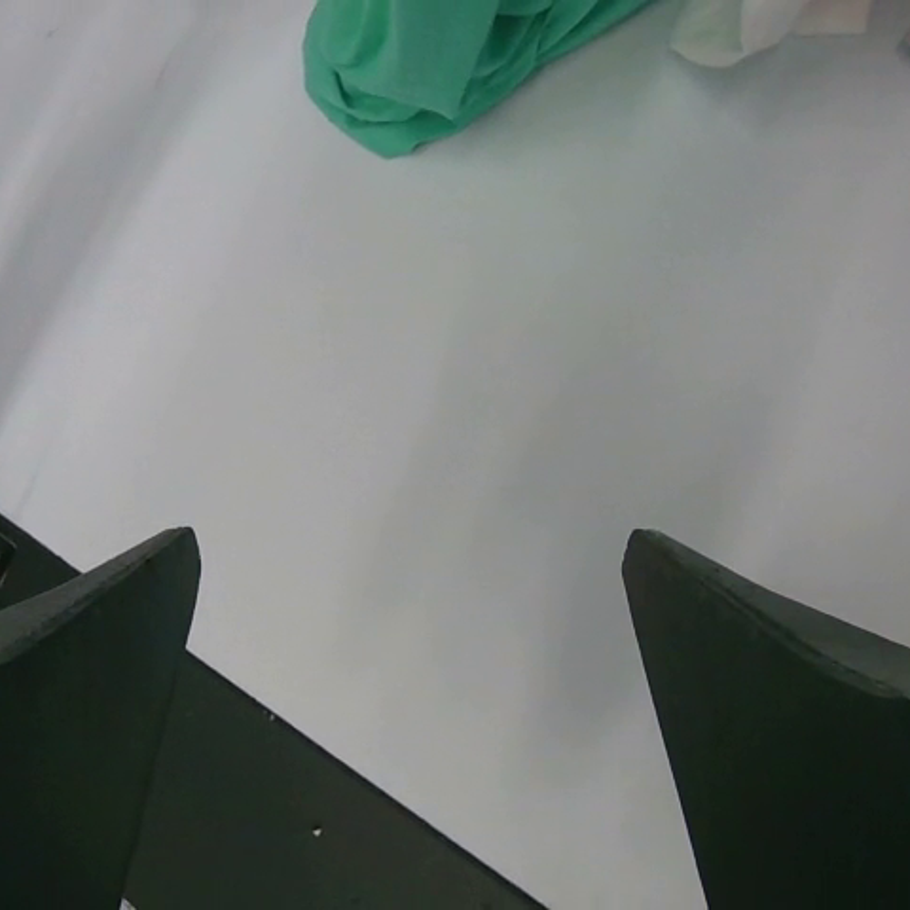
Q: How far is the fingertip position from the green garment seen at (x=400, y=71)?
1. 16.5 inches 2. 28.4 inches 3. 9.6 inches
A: 3
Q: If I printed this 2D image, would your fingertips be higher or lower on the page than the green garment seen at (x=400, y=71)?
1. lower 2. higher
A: 1
